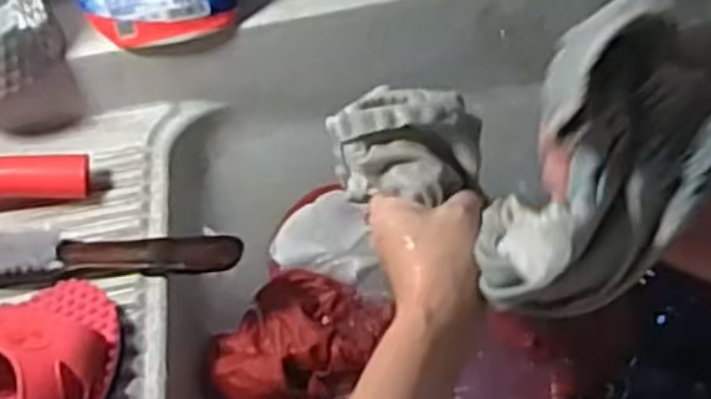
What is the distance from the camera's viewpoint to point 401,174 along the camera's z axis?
0.564 metres

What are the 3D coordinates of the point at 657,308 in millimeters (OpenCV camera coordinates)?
(224, 81, 648)

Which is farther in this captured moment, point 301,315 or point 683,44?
point 301,315

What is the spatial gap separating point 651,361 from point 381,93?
10.91 inches

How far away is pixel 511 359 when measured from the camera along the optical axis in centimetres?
67.2

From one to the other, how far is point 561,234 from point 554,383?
0.884 ft

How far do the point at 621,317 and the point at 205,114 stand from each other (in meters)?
0.399

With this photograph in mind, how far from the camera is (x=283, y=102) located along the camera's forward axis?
80.2 centimetres

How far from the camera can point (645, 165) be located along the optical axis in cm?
41.7

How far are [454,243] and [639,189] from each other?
126mm

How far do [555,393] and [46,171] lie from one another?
42.6 cm

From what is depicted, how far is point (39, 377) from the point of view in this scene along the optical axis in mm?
550

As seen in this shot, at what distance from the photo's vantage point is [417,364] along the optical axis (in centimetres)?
46.8

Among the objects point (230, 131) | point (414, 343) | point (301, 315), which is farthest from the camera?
point (230, 131)

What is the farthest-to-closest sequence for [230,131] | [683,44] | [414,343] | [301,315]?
[230,131], [301,315], [414,343], [683,44]

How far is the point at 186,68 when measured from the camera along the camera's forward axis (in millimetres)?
779

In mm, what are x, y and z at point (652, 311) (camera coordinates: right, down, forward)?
(220, 83, 647)

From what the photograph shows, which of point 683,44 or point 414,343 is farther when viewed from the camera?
point 414,343

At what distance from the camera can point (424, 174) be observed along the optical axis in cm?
55.8

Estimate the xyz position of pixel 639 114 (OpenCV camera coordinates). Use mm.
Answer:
(134, -40, 411)

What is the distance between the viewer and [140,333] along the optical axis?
0.636 meters

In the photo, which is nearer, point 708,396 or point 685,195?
point 685,195
